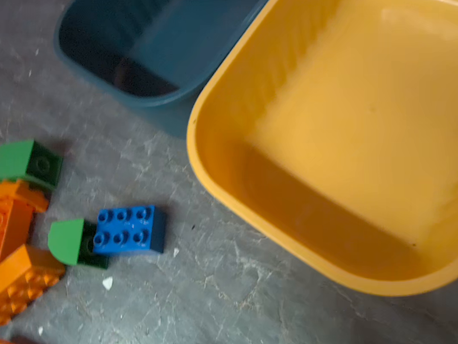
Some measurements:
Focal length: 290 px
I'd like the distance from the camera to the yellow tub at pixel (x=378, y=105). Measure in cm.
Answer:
Roughly 21.7 cm from the viewpoint.
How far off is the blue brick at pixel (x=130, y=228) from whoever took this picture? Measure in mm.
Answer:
I'd say 215 mm.
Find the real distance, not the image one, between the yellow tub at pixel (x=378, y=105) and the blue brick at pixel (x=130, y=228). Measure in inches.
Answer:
Close to 8.1 in.
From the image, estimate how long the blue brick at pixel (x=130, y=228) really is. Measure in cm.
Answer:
around 5.0 cm
